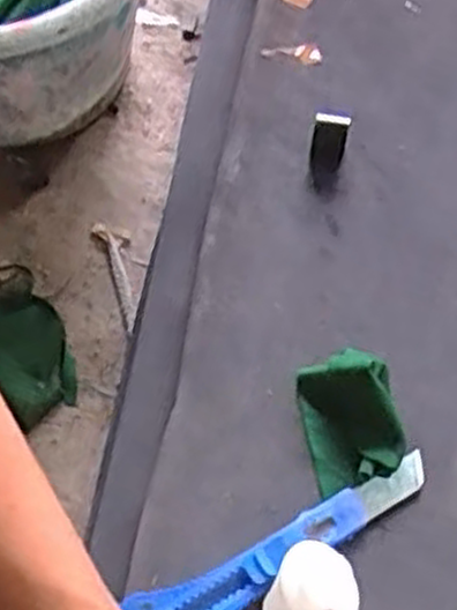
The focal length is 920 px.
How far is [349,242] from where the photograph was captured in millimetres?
546

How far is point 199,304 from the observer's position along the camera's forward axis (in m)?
0.513

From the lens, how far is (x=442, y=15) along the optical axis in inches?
24.43

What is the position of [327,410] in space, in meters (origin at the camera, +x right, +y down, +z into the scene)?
(0.052, 0.056, 0.480)

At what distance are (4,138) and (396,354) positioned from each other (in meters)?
0.289

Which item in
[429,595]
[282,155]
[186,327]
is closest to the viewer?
[429,595]

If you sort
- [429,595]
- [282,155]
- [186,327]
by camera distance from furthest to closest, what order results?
[282,155], [186,327], [429,595]

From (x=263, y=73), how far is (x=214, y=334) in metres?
0.188

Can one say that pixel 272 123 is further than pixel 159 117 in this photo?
No

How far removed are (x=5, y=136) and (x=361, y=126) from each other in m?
0.228

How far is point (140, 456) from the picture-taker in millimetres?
483

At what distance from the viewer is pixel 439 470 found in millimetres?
474

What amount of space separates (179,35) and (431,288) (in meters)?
0.277

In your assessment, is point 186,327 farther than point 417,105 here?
No

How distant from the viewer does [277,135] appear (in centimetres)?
57.0

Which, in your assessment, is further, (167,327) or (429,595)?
(167,327)

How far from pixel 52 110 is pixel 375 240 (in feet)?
0.720

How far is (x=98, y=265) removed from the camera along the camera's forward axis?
59.0cm

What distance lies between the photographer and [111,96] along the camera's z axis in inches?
25.37

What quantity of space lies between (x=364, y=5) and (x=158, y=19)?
0.154 m

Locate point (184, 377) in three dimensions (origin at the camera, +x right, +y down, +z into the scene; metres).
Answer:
(-0.024, 0.039, 0.494)

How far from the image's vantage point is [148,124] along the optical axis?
644 millimetres

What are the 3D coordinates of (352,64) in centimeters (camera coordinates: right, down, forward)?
(8.0, -15.4, 60.2)
